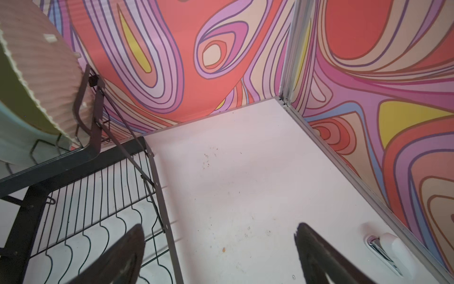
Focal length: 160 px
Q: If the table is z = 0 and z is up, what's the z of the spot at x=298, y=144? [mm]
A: 0 mm
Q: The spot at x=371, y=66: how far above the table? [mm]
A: 184 mm
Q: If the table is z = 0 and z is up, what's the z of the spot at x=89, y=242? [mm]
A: 24 mm
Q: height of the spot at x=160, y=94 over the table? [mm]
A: 99 mm
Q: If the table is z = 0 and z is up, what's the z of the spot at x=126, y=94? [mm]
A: 124 mm
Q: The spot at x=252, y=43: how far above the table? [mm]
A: 181 mm
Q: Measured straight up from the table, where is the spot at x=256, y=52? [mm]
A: 154 mm
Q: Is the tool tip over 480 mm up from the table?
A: No
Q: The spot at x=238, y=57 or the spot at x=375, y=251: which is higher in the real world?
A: The spot at x=238, y=57
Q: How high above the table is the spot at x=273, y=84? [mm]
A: 33 mm
